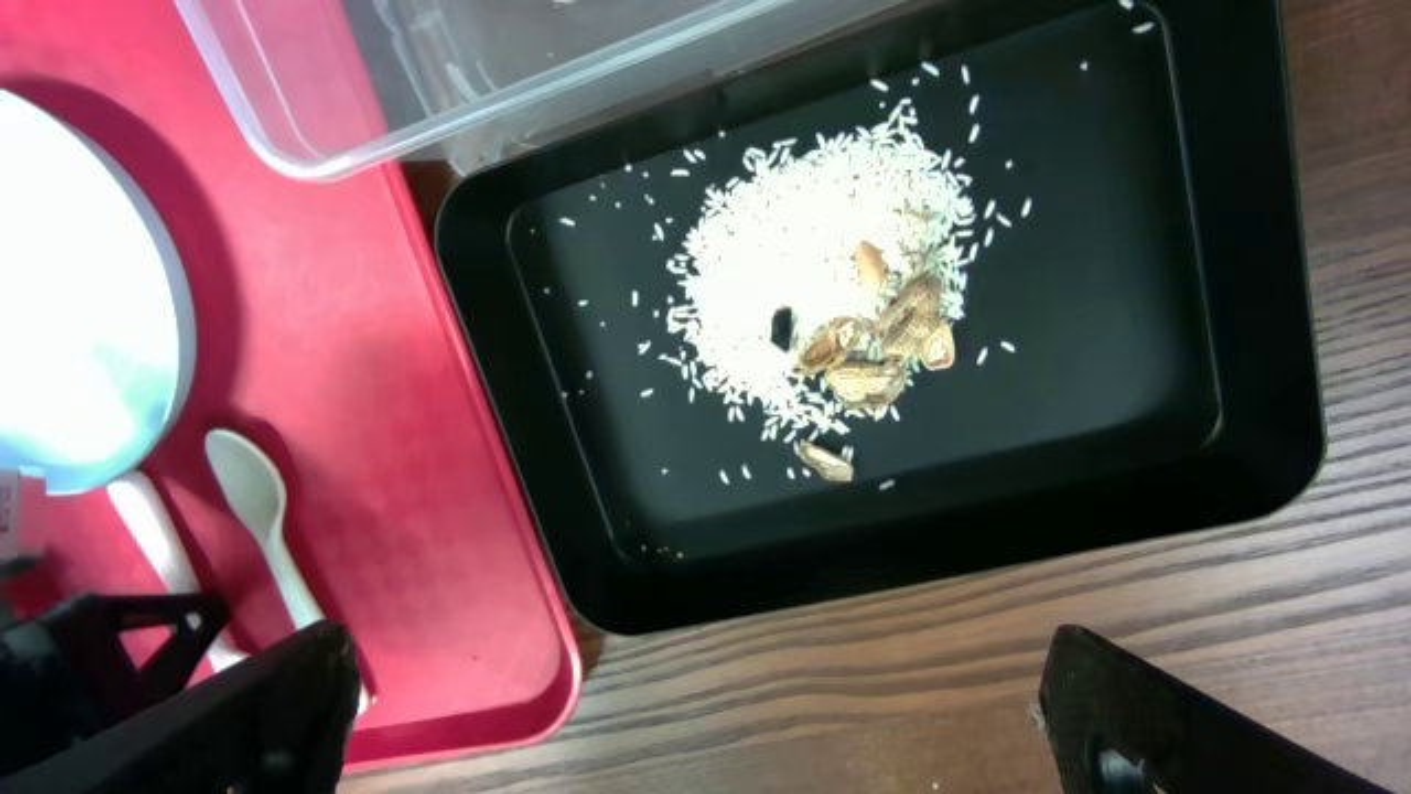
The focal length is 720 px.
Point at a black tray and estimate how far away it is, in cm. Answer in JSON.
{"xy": [1138, 431], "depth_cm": 27.1}
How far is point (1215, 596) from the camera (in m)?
0.285
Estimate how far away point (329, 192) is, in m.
0.297
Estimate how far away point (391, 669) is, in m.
0.357
